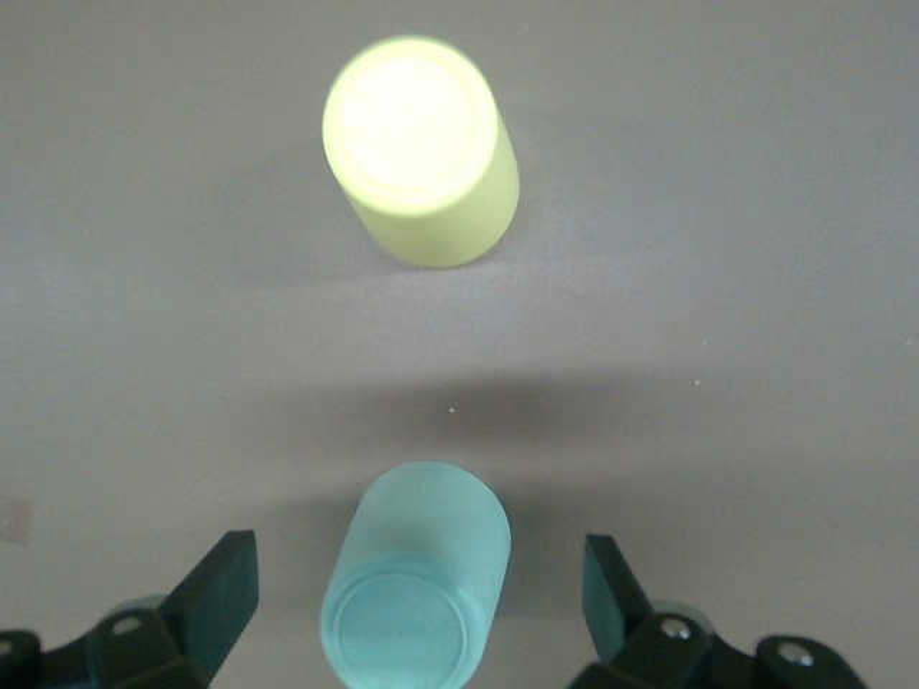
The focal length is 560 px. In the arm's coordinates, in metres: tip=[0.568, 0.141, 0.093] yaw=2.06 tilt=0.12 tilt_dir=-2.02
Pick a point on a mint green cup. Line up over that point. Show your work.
Mint green cup: pixel (412, 592)
Spot straight below the gripper: (447, 489)
Offset right in the picture ≈ -0.006 m
Offset up in the picture ≈ -0.017 m
Picture right, in the arm's axes = (cos(yaw), sin(yaw)) = (cos(2.06), sin(2.06)) = (-0.470, 0.883)
Picture up, in the arm's axes = (-sin(yaw), cos(yaw)) = (-0.883, -0.470)
Move = offset right * picture right + offset up * picture up = -0.006 * (-0.470, 0.883) + (-0.017) * (-0.883, -0.470) = (0.018, 0.003) m
Goal = tip + move = (0.568, 0.141) + (0.018, 0.003) = (0.586, 0.144) m
Distance to move = sqrt(0.018^2 + 0.003^2) = 0.018 m
Lined up before the move (within 0.02 m)? 0.018 < 0.02, so yes
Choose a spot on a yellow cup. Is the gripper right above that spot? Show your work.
Yellow cup: pixel (420, 154)
Spot straight below the gripper: (447, 489)
Offset right in the picture ≈ -0.001 m
Offset up in the picture ≈ 0.121 m
Picture right, in the arm's axes = (cos(yaw), sin(yaw)) = (cos(2.06), sin(2.06)) = (-0.470, 0.883)
Picture up, in the arm's axes = (-sin(yaw), cos(yaw)) = (-0.883, -0.470)
Move = offset right * picture right + offset up * picture up = -0.001 * (-0.470, 0.883) + 0.121 * (-0.883, -0.470) = (-0.106, -0.058) m
Goal = tip + move = (0.568, 0.141) + (-0.106, -0.058) = (0.462, 0.083) m
Distance to move = sqrt((-0.106)^2 + (-0.058)^2) = 0.121 m
Lined up (within 0.02 m)? 0.121 >= 0.02, so no
